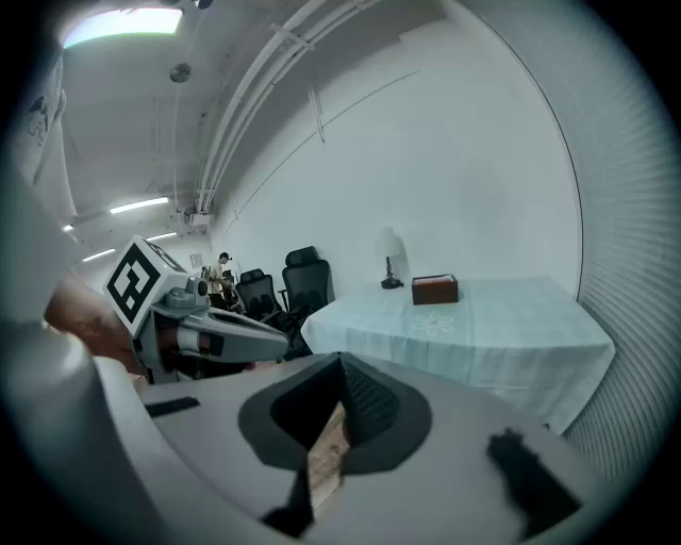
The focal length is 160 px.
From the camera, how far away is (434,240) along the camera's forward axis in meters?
0.873

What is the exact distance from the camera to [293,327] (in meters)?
1.238

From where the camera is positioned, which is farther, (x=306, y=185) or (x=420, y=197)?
(x=306, y=185)

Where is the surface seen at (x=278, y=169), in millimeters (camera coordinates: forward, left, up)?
(1588, 722, 1179)

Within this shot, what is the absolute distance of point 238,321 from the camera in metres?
0.163

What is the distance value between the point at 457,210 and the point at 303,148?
4.663 feet

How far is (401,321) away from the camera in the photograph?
1.907 ft

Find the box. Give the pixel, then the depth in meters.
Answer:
(435, 288), 0.630 meters

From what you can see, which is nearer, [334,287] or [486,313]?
[486,313]

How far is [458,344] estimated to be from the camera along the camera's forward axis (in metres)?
0.380

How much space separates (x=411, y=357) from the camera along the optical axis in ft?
1.593

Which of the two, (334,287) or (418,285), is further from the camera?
(334,287)

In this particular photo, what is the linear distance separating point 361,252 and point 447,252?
1.999 ft

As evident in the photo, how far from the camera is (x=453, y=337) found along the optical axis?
1.339 feet

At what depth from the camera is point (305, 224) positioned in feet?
4.985

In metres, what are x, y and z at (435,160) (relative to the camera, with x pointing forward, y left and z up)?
(0.735, -0.547, 0.649)

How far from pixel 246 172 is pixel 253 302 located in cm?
202.6

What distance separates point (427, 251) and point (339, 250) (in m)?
0.694
